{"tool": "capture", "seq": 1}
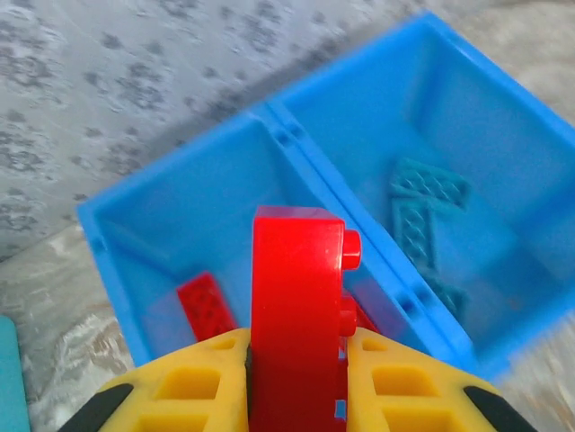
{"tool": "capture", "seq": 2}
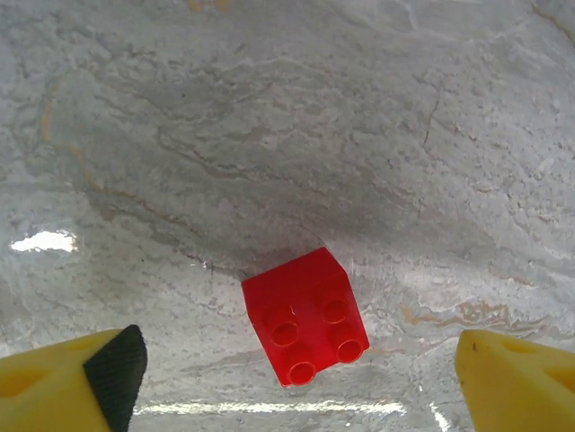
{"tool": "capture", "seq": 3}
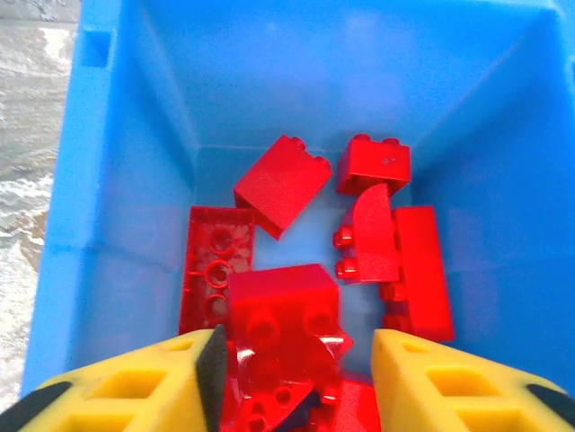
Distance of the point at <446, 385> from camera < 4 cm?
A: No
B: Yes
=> A
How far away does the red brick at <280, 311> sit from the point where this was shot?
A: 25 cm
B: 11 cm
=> B
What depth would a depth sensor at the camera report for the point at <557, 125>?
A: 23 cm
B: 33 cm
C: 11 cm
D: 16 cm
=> C
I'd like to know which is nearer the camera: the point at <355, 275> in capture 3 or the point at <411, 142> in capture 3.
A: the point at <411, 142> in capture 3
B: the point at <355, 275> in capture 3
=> B
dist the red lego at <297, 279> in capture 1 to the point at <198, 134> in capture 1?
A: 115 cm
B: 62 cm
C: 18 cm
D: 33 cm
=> D
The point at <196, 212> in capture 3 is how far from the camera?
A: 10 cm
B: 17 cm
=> B
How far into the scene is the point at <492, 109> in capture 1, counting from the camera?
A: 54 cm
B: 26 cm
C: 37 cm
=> B
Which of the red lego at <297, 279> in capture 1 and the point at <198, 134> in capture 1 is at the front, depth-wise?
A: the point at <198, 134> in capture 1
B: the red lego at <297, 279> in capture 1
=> B
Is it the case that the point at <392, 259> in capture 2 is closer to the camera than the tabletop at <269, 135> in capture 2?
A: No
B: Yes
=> A
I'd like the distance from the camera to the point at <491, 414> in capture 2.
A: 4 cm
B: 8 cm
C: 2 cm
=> B
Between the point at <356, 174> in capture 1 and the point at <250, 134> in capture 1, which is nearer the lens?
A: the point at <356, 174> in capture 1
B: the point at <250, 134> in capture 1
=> B
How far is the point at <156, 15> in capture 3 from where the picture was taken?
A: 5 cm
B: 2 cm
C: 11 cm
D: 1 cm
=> C
